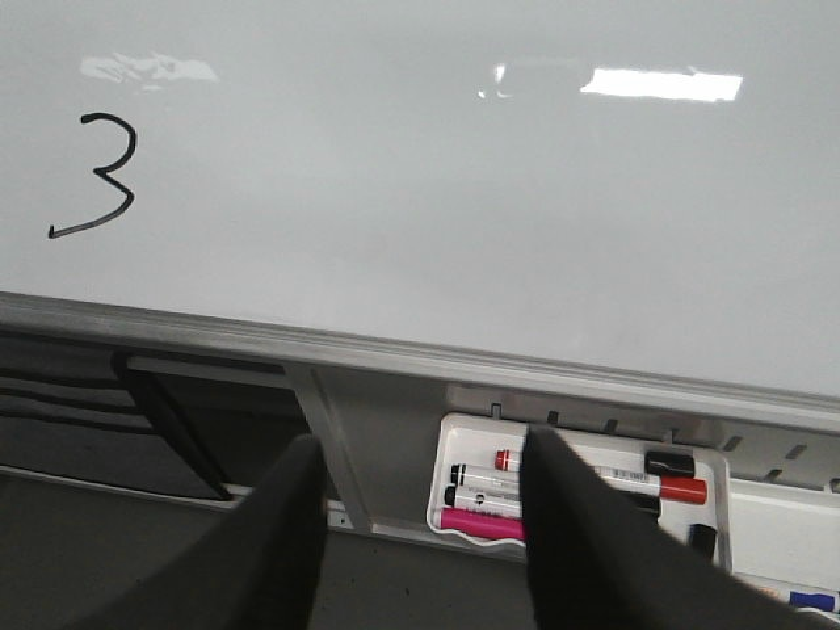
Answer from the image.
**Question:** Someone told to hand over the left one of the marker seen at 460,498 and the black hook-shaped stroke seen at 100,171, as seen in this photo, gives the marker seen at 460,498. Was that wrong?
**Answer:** Yes

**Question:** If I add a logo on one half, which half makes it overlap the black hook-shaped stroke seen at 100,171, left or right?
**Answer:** Left

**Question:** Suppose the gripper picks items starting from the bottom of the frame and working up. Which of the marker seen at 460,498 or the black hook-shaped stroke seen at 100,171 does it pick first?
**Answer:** The marker

